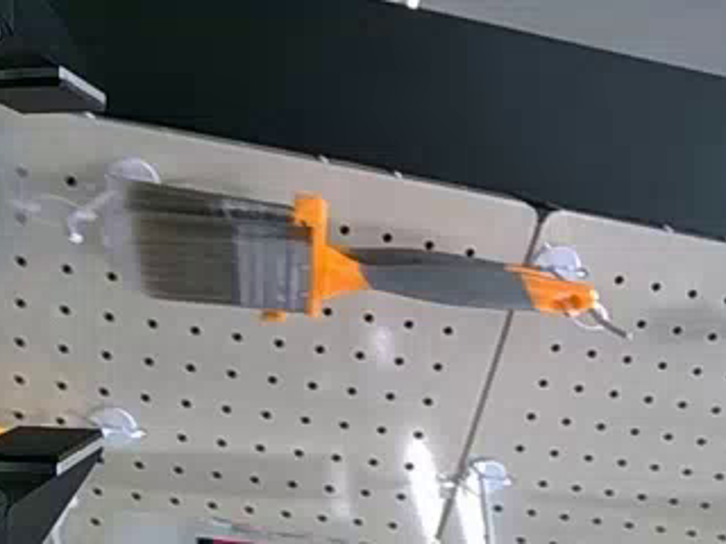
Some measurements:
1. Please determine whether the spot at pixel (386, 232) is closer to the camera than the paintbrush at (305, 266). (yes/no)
No
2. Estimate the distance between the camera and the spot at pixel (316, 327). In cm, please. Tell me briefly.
It's about 34.2 cm away.
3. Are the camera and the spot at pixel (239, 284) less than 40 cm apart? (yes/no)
Yes
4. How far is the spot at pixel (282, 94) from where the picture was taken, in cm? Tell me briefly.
About 32.4 cm from the camera.
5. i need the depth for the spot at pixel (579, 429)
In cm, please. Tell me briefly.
About 39.2 cm.
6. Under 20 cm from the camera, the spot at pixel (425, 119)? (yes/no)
No
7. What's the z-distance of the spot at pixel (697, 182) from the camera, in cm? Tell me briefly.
Depth: 38.3 cm.
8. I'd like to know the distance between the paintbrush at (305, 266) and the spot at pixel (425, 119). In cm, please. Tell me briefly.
My estimate is 16.9 cm.
